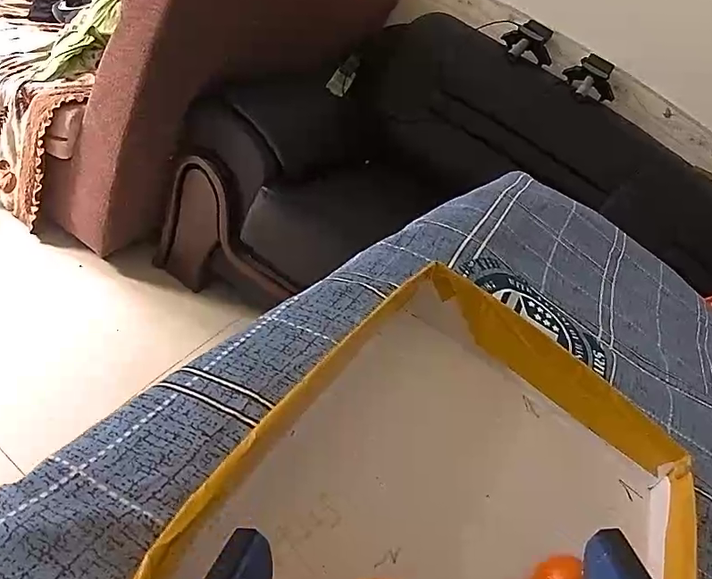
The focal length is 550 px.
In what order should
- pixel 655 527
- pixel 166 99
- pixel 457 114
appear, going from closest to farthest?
pixel 655 527, pixel 166 99, pixel 457 114

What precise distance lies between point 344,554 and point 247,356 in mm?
121

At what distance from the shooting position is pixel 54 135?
128.2cm

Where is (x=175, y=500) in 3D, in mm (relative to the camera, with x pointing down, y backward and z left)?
(82, -203, 76)

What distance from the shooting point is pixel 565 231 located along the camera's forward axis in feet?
2.111

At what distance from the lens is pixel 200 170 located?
4.411 feet

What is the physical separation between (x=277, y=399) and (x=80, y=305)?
4.036 feet

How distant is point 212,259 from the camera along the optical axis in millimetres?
1435

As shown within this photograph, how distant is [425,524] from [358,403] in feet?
0.237

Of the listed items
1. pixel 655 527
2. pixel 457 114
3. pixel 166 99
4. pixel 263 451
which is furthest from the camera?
pixel 457 114

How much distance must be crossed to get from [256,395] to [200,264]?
48.91 inches

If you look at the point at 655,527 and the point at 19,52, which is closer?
the point at 655,527

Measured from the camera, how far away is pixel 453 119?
60.66 inches

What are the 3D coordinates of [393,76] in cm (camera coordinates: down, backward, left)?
(-65.1, -158.0, -9.6)

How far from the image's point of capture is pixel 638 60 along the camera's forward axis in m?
1.490

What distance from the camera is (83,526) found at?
0.173m

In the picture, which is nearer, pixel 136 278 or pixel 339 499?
pixel 339 499

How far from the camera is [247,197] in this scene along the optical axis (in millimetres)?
1312

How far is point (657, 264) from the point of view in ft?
2.295

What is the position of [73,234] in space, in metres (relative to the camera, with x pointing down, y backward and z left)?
(-0.195, -1.487, 0.842)

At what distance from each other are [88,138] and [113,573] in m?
1.343

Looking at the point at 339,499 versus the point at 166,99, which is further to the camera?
the point at 166,99

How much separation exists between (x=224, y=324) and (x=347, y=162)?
54.3cm
